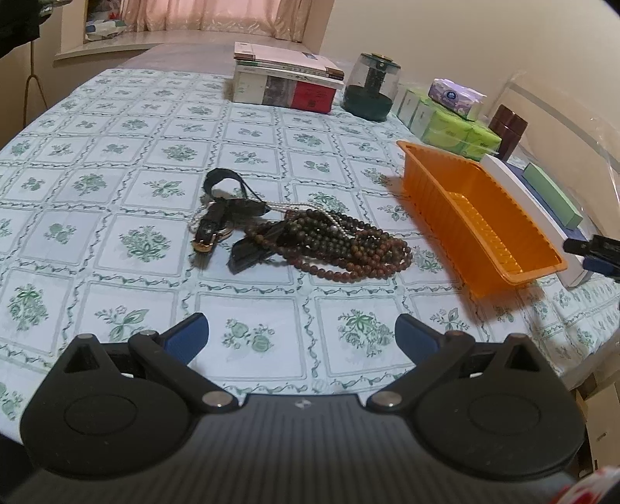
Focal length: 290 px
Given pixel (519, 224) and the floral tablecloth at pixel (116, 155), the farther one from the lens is pixel (519, 224).
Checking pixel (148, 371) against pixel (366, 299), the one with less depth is pixel (148, 371).
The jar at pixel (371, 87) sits 58cm from the camera.
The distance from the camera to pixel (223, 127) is 43cm.
